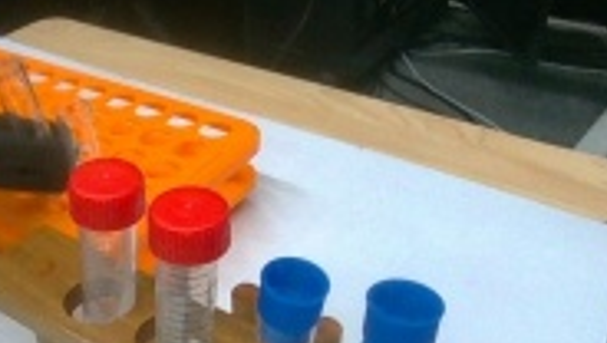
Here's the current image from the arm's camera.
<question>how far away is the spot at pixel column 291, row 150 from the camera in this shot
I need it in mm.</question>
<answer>It's about 452 mm away.</answer>
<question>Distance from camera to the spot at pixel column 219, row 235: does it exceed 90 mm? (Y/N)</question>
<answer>Y</answer>
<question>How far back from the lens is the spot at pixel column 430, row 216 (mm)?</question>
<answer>The spot at pixel column 430, row 216 sits about 398 mm away.</answer>
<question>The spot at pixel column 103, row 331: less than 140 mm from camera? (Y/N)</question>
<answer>N</answer>
